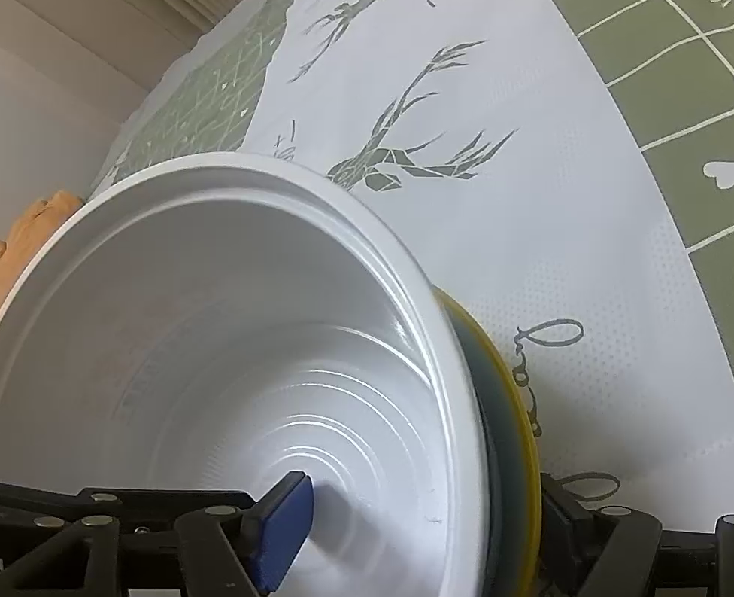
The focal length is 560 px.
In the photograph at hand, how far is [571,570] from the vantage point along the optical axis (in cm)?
9.0

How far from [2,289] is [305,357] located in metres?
1.299

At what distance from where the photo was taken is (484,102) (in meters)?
0.264

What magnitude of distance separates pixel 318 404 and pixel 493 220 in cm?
11.0

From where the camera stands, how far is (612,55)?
217 mm

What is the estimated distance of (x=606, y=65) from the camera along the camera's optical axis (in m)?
0.216

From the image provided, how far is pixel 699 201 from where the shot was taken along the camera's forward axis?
0.503 feet

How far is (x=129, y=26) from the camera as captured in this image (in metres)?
1.899

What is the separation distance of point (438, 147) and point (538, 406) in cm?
15.5

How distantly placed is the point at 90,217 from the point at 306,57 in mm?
457

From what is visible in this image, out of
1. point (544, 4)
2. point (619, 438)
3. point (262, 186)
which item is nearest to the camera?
point (262, 186)

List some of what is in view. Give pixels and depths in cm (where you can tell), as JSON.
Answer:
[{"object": "orange cloth", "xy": [25, 251]}, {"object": "white bowl", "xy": [228, 385], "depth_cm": 15.7}]

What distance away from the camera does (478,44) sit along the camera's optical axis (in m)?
0.298

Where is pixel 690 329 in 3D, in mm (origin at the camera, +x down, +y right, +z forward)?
(7, 89, 137)

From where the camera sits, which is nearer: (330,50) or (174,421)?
(174,421)

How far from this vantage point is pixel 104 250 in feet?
0.427

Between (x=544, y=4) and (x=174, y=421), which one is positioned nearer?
(x=174, y=421)

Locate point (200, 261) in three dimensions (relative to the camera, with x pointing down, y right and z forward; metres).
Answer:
(-0.010, -0.041, 0.136)
